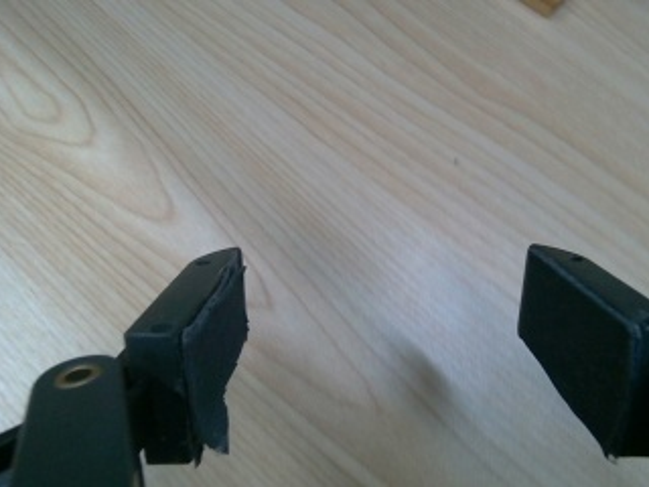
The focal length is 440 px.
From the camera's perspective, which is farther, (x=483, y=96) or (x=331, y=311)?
(x=483, y=96)

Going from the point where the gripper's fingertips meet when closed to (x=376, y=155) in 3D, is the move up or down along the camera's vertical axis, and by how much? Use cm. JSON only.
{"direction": "up", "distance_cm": 3.7}

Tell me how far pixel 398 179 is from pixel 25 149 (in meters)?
0.115

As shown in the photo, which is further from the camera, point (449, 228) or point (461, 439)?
point (449, 228)

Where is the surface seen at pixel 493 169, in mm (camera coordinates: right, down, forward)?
(62, -27, 157)

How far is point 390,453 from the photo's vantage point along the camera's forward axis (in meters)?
0.111

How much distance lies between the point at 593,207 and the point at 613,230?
10 millimetres

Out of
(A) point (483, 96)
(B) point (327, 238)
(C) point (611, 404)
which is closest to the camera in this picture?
(C) point (611, 404)

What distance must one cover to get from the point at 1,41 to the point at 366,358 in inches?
6.24

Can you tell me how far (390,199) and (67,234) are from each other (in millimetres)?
96

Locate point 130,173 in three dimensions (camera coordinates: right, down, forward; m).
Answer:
(-0.058, -0.021, 0.137)

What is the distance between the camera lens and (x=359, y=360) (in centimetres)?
12.0

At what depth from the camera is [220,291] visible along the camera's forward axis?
78 millimetres

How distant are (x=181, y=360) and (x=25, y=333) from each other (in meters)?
0.073

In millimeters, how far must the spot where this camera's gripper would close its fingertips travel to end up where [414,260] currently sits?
28

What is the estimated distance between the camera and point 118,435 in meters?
0.052

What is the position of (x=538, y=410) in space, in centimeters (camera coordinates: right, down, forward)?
(6.0, 4.7, 12.0)

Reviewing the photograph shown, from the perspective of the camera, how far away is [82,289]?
11.9cm

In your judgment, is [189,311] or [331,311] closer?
[189,311]

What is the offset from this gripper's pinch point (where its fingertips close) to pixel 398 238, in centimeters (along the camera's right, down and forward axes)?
(0.9, -0.8, 2.7)

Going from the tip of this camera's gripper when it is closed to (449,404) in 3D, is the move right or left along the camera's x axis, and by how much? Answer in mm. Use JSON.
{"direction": "right", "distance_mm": 19}

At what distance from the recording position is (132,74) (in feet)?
0.506

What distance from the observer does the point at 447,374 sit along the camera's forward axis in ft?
0.399

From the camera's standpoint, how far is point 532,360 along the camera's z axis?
0.127 metres

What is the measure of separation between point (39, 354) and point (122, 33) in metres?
0.115

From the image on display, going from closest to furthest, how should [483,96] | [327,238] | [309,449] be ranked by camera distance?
[309,449] → [327,238] → [483,96]

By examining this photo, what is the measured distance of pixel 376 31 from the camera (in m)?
0.182
